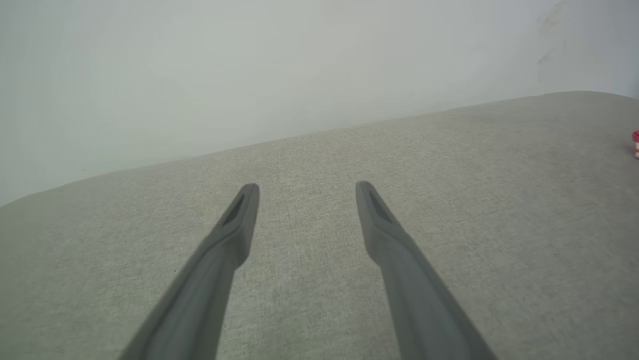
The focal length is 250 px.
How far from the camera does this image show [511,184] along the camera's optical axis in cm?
22.0

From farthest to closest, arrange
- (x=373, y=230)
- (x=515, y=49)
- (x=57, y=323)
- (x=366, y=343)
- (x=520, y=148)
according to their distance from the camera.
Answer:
(x=515, y=49)
(x=520, y=148)
(x=57, y=323)
(x=366, y=343)
(x=373, y=230)

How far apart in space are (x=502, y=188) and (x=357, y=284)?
0.165 meters

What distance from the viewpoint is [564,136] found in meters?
0.285

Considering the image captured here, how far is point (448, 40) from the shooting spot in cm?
52.3

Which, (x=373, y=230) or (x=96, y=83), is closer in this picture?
(x=373, y=230)

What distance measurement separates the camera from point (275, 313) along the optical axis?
14.9 centimetres

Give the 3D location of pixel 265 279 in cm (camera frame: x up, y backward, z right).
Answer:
(-7.5, -16.9, -3.8)

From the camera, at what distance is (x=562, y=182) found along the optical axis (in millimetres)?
216

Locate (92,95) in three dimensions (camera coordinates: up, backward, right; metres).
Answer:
(0.148, -0.450, -0.442)

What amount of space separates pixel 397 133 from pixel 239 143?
0.358 metres

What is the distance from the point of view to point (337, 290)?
15.7 cm

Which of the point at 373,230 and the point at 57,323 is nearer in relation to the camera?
the point at 373,230

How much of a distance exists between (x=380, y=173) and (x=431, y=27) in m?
0.425

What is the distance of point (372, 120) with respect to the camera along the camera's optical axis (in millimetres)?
587

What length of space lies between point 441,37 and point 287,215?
20.91 inches

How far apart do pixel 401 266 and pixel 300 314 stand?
10.6cm

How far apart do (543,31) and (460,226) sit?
675 millimetres

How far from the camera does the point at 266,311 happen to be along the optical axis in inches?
5.95

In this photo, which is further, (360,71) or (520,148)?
(360,71)

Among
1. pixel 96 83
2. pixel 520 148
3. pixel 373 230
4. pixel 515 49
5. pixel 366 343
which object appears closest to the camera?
pixel 373 230

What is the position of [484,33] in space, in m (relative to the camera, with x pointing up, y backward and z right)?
(0.310, -0.529, 0.368)

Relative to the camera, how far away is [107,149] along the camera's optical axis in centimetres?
50.8
